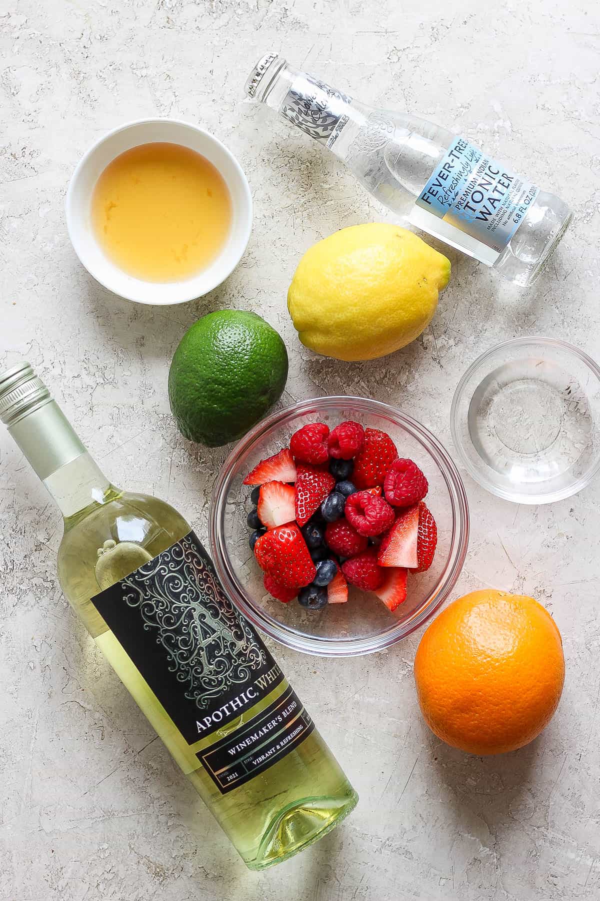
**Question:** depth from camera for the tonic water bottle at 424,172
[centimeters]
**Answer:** 51.6 centimeters

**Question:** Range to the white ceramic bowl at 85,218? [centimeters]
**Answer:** 52.3 centimeters

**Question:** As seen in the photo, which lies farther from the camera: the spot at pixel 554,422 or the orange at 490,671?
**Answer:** the spot at pixel 554,422

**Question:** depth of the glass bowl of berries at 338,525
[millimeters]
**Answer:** 505 millimeters

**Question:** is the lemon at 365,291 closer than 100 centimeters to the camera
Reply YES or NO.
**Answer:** YES

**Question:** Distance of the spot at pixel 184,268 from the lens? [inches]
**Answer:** 20.9 inches

